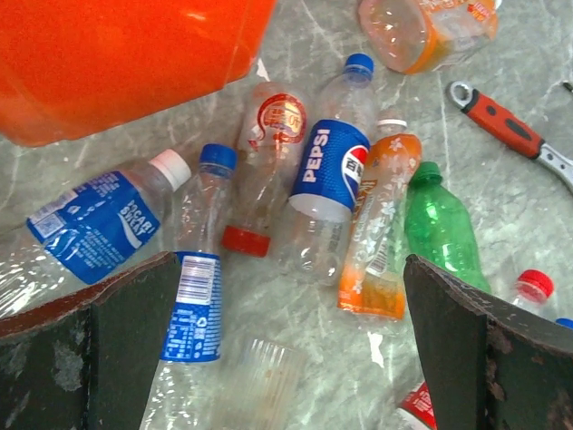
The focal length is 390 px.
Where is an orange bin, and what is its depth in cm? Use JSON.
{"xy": [60, 64], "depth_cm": 24.4}
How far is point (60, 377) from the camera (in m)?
0.078
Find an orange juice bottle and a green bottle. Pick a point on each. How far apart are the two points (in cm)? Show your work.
Orange juice bottle: at (373, 279), depth ≈ 34.1 cm
Green bottle: at (439, 228), depth ≈ 35.5 cm
Offset across the image ≈ 7.7 cm
Depth offset = 35.5 − 34.1 = 1.4 cm
Total distance = √(offset across the image² + depth offset²) = √(7.7² + 1.4²) = 7.8 cm
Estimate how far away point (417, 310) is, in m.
0.130
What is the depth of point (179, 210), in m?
0.324
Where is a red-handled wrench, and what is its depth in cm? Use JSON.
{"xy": [495, 119], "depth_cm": 45.5}
